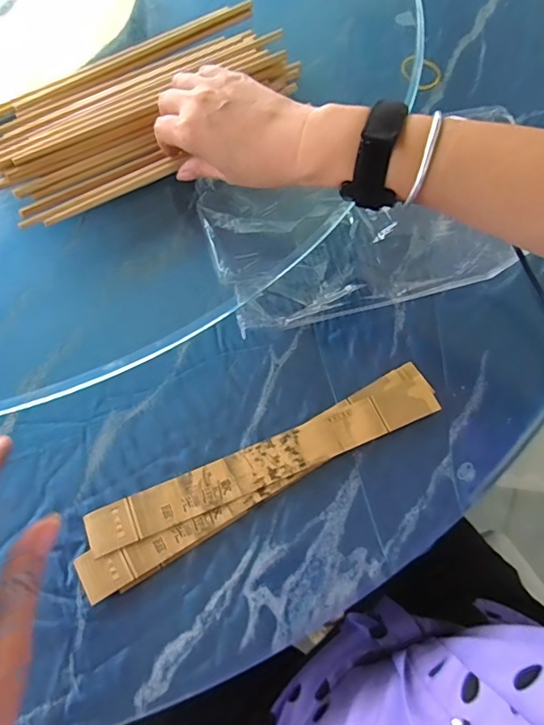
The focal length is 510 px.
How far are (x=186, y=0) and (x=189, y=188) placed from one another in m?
0.248

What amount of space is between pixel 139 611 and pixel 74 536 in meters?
0.068

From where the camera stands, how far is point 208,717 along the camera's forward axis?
46.9cm

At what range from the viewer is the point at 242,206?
45.3 centimetres

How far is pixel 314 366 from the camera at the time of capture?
1.322 ft

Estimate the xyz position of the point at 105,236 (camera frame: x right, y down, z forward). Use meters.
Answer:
(-0.142, -0.108, 0.432)

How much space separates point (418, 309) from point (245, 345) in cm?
14.9

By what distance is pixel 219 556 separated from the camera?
34.5 cm

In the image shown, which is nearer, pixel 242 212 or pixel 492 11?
pixel 242 212

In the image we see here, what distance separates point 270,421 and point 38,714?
0.233 m

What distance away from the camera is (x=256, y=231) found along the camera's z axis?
0.428 meters

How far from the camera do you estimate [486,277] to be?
16.37 inches

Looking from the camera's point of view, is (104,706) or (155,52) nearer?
(104,706)

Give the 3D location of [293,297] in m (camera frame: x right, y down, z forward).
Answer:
(0.018, -0.055, 0.424)

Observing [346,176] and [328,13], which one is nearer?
[346,176]

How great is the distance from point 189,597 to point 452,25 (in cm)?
63.9

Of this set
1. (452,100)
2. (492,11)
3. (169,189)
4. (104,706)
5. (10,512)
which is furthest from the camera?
(492,11)

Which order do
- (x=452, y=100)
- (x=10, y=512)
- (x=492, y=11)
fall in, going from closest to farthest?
(x=10, y=512) → (x=452, y=100) → (x=492, y=11)

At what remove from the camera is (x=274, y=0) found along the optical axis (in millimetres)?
560

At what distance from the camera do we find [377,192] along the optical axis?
0.326 metres

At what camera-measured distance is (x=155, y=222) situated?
1.449 ft

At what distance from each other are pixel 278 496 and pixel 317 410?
0.072 metres

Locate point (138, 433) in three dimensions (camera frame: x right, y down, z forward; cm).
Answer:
(-10.0, 5.3, 38.0)
